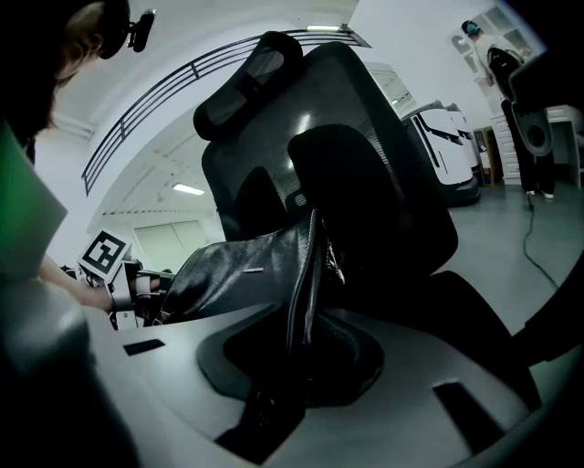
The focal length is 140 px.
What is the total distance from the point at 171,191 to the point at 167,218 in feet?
5.145

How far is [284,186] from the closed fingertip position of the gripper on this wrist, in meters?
0.210

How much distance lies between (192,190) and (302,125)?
3692 mm

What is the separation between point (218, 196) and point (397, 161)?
418mm

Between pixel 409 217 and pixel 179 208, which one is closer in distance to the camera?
pixel 409 217

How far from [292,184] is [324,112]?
0.489 ft

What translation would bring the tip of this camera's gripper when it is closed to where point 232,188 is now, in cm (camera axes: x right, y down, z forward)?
(-14.9, -17.4, 22.4)

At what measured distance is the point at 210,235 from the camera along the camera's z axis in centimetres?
498.4

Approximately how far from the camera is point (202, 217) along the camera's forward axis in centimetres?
504.1

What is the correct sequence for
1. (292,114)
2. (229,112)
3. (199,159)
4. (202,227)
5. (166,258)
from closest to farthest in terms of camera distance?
(292,114) → (229,112) → (199,159) → (166,258) → (202,227)

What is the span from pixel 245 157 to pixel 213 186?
0.481ft

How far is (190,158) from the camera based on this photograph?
2169mm

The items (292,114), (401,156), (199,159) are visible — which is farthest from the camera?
(199,159)

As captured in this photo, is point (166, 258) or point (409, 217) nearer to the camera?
point (409, 217)

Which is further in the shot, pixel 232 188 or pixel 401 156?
pixel 232 188

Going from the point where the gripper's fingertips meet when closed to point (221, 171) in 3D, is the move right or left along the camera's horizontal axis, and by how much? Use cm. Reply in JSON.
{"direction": "left", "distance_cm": 20.1}

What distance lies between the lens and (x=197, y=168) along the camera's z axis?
8.579ft

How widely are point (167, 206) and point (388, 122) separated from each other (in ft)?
15.769

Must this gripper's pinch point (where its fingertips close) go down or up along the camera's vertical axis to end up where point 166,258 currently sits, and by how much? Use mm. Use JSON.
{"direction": "down", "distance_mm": 625}

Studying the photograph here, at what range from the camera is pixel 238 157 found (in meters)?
0.315

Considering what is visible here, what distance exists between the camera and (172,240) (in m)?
3.715

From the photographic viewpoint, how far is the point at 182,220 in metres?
4.295

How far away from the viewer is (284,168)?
252 mm

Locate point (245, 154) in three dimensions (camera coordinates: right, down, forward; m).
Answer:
(-0.118, -0.199, 0.304)

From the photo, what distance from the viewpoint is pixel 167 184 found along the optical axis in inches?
92.17

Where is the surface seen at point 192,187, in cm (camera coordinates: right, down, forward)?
(-235.0, -111.2, 271.8)

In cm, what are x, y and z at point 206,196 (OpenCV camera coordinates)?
(-286.6, -131.3, 408.3)
